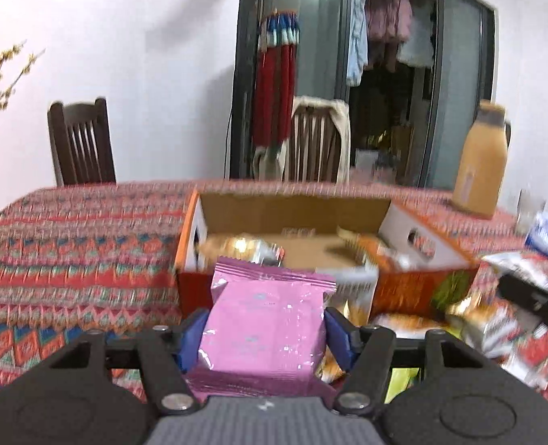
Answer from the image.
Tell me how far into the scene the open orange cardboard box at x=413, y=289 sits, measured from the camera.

The depth is 27.5 cm.

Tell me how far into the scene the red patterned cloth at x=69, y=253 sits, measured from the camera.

The depth is 36.8 cm.

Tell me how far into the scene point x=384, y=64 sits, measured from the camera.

The depth is 305.0 cm.

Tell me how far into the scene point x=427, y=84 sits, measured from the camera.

The depth is 322.8 cm.

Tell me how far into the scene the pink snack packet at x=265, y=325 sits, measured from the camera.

The depth is 13.2 cm.

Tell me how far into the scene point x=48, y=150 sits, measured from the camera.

The depth is 68.4 cm.

